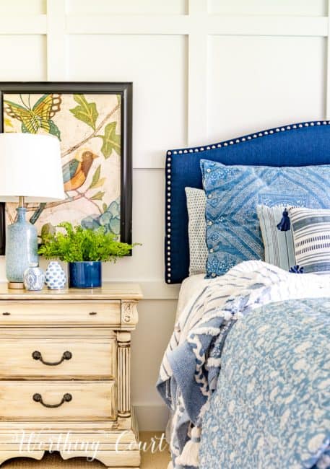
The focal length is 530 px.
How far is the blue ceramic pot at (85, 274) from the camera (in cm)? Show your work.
Endpoints: (68, 274), (101, 274)
Actual size ≈ 14.3 cm
Size in the image = 101 - 68 = 33 px
Distance = focal length · actual size / size in the image = 530 · 14.3 / 33 = 229.7 cm
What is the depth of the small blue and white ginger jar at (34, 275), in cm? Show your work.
Endpoints: (34, 263), (34, 291)
Actual size ≈ 11.5 cm
Size in the image = 291 - 263 = 28 px
Distance = focal length · actual size / size in the image = 530 · 11.5 / 28 = 217.7 cm
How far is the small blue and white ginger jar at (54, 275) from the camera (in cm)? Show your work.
Endpoints: (55, 260), (55, 290)
Actual size ≈ 12.4 cm
Size in the image = 290 - 260 = 30 px
Distance = focal length · actual size / size in the image = 530 · 12.4 / 30 = 219.1 cm
